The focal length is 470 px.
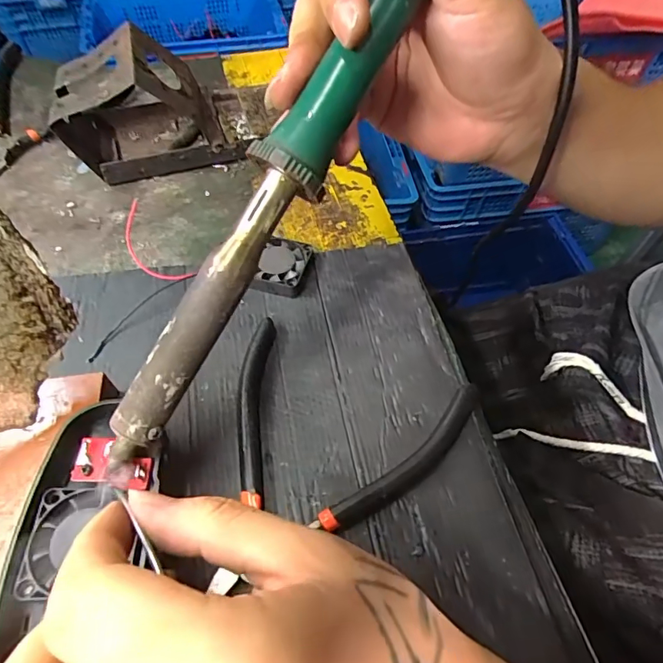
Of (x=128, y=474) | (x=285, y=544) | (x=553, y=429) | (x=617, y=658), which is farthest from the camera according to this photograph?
(x=553, y=429)

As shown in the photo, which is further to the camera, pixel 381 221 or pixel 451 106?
pixel 381 221

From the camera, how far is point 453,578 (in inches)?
8.21

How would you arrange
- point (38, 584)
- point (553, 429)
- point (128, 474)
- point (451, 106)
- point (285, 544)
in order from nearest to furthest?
1. point (285, 544)
2. point (38, 584)
3. point (128, 474)
4. point (451, 106)
5. point (553, 429)

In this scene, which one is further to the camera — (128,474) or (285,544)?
(128,474)

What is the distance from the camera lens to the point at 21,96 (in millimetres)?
402

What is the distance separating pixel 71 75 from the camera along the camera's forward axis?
1.077ft

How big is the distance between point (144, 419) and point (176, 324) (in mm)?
40

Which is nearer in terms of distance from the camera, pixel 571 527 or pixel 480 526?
pixel 480 526

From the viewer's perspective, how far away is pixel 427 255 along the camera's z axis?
105.9 centimetres

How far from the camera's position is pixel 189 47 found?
129.7 centimetres

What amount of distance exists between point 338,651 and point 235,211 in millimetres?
294

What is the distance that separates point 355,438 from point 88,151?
0.282 m

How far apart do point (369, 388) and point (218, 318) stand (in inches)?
4.22

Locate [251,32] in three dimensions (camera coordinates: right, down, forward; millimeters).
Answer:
(-272, -1020, 1606)

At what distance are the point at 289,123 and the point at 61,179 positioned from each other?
0.266m

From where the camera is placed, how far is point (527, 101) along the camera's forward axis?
209 millimetres

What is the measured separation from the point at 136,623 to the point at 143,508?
4.7cm

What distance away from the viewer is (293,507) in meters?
0.226

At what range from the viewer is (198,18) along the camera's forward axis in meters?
1.554

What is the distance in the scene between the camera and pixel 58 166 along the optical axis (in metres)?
0.369

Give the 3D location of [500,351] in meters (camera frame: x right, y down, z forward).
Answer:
(0.161, 0.019, 0.449)

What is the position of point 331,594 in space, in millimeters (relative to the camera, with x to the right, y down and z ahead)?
(0, 68, 122)
